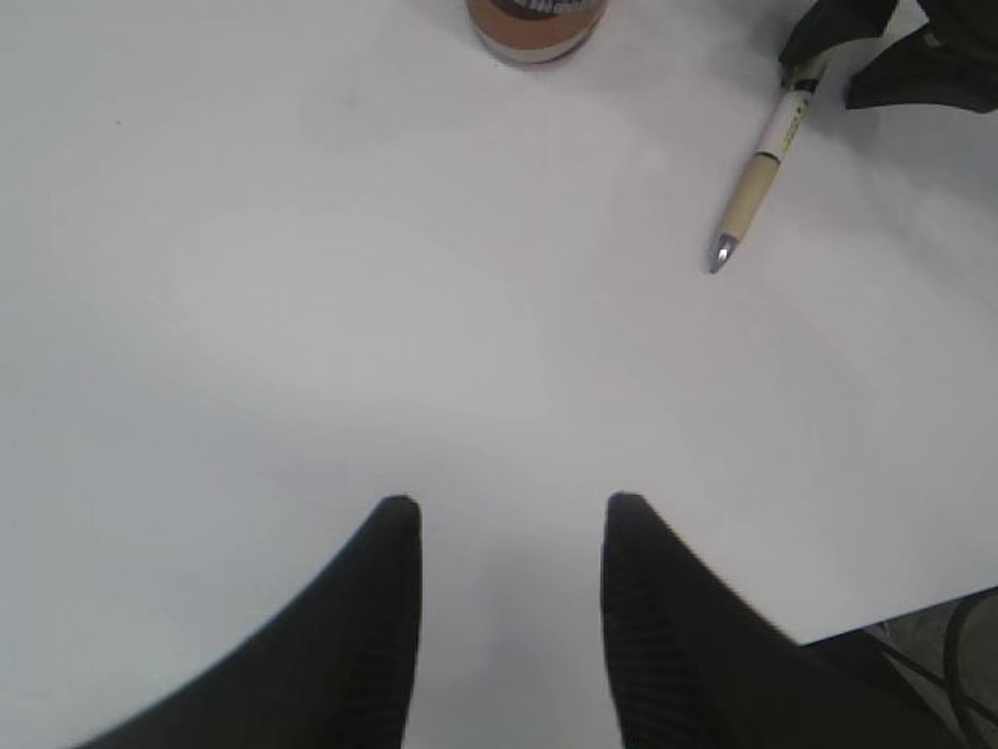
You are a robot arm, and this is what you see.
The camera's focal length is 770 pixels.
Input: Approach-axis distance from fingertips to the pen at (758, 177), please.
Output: 0.231 m.
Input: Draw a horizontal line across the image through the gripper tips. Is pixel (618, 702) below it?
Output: Yes.
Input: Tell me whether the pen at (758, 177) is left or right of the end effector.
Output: Right.
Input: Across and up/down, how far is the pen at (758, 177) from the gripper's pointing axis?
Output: Right by 0.106 m, up by 0.023 m.
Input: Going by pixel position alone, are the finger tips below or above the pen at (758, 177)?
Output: Below.
